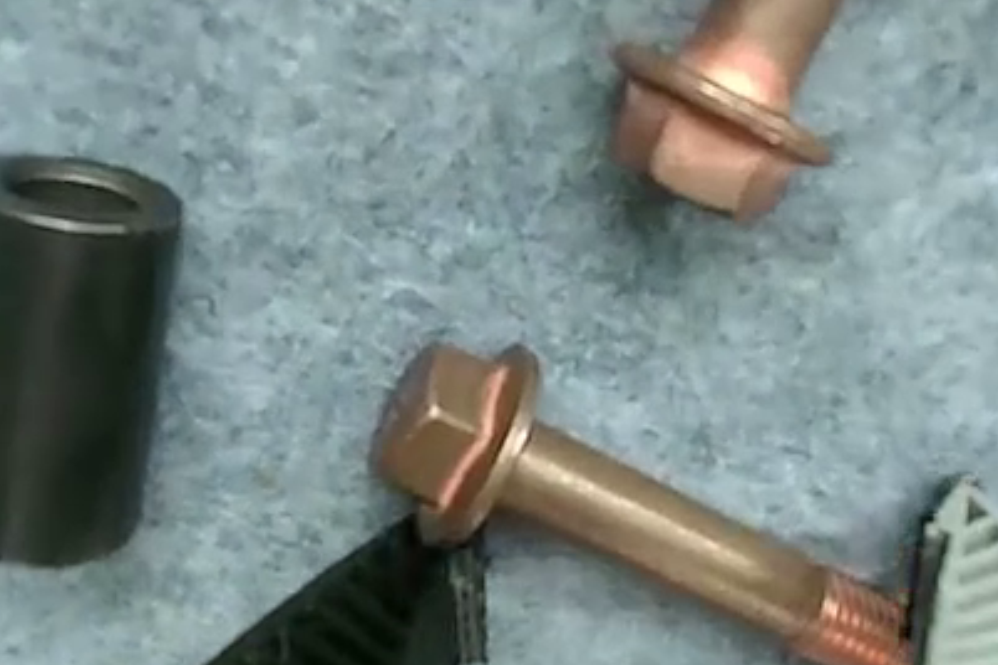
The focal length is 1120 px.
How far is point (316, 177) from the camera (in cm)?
10.4
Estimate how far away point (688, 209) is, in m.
0.106
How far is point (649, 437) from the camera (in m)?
0.115
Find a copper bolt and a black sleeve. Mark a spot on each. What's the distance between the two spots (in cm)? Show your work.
Copper bolt: at (629, 537), depth ≈ 11.1 cm
Black sleeve: at (58, 358), depth ≈ 9.4 cm
Difference across the image ≈ 5.2 cm
Depth difference = 11.1 − 9.4 = 1.7 cm
Distance = √(difference across the image² + depth difference²) = √(5.2² + 1.7²) = 5.5 cm
